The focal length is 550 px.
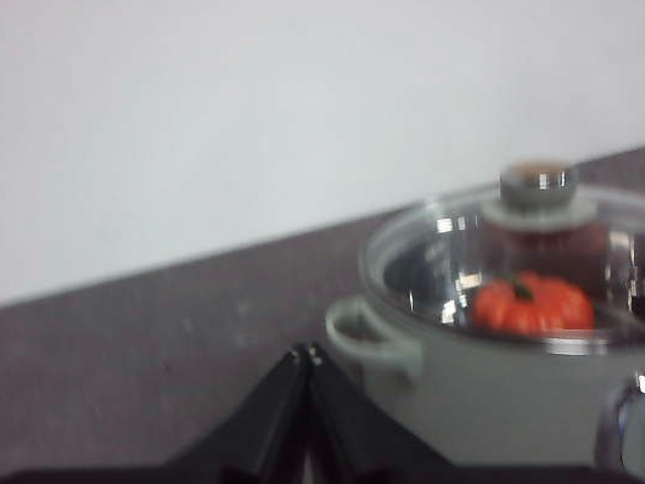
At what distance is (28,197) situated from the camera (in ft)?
2.34

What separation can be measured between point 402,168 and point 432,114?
0.10 metres

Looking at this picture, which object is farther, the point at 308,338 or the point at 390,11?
the point at 390,11

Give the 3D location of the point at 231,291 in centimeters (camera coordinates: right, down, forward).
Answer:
(-11.5, 6.3, 69.8)

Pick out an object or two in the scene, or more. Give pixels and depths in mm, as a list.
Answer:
- pot (516,401): 291 mm

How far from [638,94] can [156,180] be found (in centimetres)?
87.3

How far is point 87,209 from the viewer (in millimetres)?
745

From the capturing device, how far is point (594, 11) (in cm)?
94.2

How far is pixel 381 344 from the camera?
34.1 cm

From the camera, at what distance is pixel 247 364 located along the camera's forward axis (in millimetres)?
543

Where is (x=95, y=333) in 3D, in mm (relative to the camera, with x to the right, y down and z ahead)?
(-263, 107, 634)

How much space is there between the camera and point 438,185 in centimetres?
95.5

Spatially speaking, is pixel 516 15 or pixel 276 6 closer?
pixel 276 6

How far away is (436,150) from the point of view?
92.8 centimetres

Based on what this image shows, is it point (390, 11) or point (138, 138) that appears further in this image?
point (390, 11)

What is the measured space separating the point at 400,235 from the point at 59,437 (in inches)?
13.37

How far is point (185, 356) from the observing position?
56.8 centimetres

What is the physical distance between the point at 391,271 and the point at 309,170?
0.47 meters
